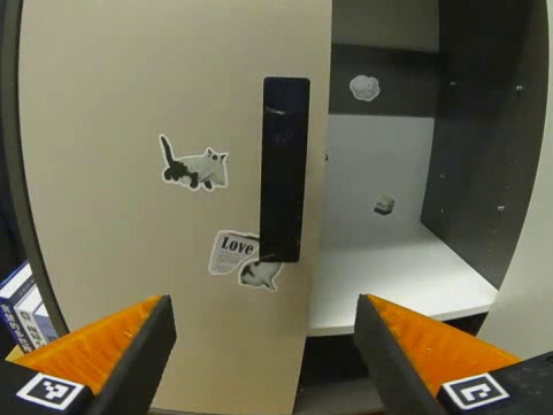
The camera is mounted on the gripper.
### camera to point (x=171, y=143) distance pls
10.4 in

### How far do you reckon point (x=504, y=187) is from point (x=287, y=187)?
11.4 in

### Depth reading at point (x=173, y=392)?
15.9 in

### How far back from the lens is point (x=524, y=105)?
12.3 in

